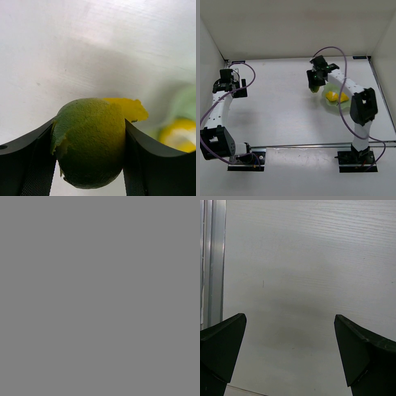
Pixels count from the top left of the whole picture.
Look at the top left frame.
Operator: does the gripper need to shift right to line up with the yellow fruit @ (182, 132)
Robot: yes
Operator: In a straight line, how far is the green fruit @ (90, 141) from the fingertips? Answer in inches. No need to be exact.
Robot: 2
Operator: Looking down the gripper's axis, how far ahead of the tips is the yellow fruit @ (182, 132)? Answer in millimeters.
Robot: 21
